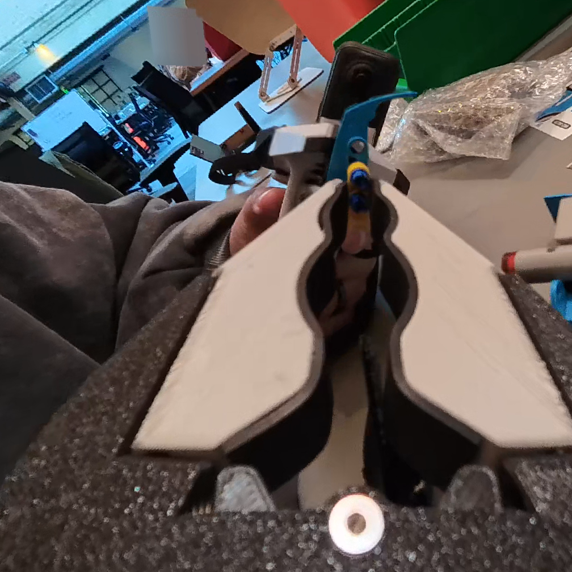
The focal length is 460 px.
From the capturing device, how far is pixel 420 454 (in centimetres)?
7.4

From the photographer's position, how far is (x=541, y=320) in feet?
0.26

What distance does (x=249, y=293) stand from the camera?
0.09 metres

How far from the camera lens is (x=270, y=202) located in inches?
9.51

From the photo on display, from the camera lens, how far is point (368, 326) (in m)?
0.30

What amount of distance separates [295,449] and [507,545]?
0.113 feet

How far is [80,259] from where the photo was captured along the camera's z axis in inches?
15.22

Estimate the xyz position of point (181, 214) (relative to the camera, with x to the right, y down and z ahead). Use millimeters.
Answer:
(-85, -64, 408)

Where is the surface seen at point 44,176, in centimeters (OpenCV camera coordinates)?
(-65.0, -31.6, 137.2)

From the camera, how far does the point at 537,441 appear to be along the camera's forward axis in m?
0.06

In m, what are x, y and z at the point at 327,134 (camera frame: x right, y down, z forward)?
(0.016, -0.057, 0.164)

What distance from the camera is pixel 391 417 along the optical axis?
0.08m

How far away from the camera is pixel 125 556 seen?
56 mm

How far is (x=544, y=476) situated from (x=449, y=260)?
4.7 cm

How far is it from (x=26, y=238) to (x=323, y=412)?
0.35 metres
